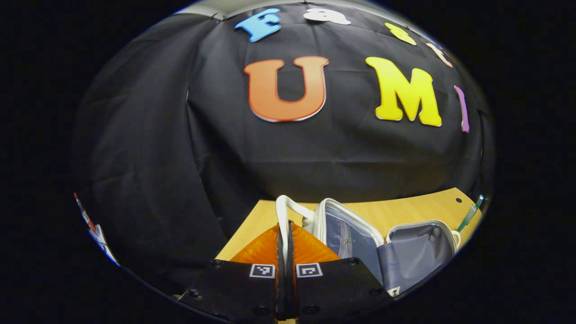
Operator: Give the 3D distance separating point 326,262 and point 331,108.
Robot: ~43.7 centimetres
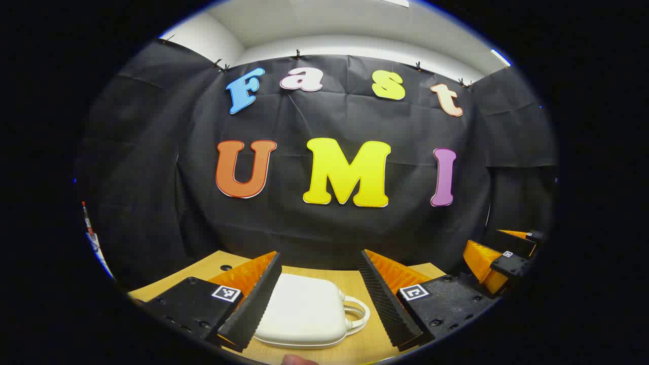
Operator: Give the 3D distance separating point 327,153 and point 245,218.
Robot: ~45.1 centimetres
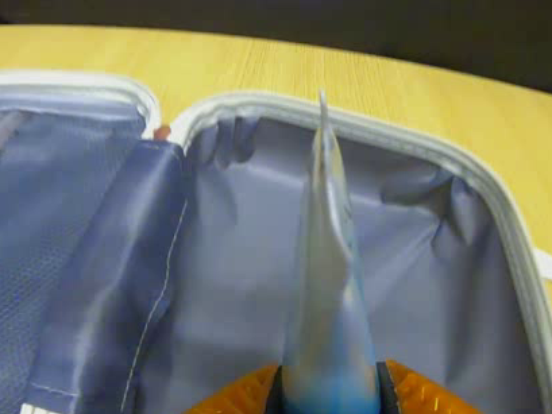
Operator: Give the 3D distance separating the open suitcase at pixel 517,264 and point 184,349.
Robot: ~18.0 centimetres
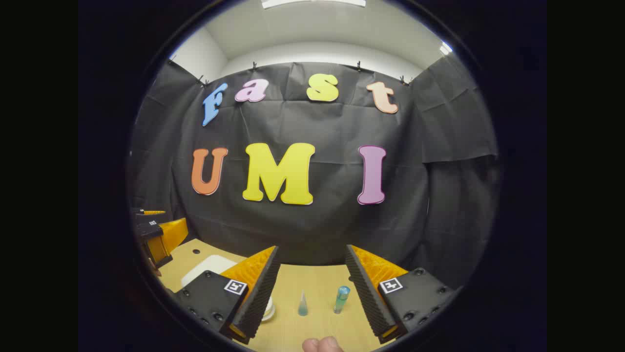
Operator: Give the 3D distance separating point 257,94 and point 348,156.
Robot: ~66.4 centimetres
